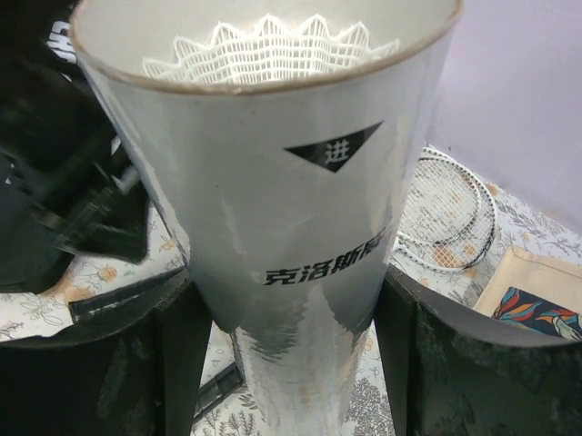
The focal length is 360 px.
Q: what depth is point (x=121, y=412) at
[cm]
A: 7.0 centimetres
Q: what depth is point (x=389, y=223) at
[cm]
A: 8.5 centimetres
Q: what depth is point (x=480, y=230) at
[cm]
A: 59.7 centimetres
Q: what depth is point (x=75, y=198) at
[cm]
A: 21.7 centimetres
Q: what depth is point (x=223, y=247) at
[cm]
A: 7.5 centimetres
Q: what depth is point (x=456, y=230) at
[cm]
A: 58.7 centimetres
